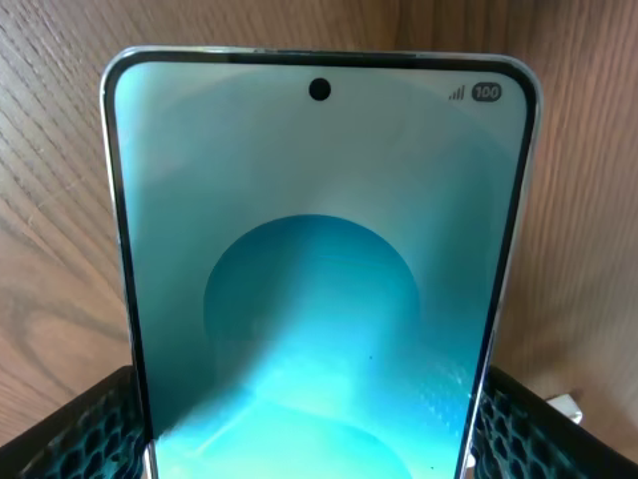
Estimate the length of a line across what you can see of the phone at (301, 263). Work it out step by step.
Physical span ~ 7.1 cm
Edge pixels: (122, 263), (505, 263)
Span in pixels = 505 - 122 = 383 px
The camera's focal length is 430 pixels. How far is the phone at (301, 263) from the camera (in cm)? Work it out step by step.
Depth = focal length * physical span / span in pixels = 430 * 7.1 / 383 = 8.0 cm
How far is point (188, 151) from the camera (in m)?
0.075
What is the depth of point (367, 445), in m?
0.093
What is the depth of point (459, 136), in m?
0.071
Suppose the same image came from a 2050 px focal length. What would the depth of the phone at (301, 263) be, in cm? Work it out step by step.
Depth = focal length * physical span / span in pixels = 2050 * 7.1 / 383 = 38.0 cm
